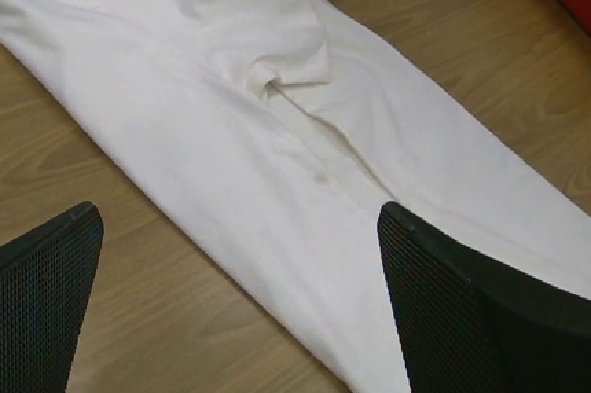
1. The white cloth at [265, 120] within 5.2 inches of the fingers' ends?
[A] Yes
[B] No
B
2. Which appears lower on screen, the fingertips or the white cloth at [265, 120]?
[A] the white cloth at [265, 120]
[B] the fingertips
B
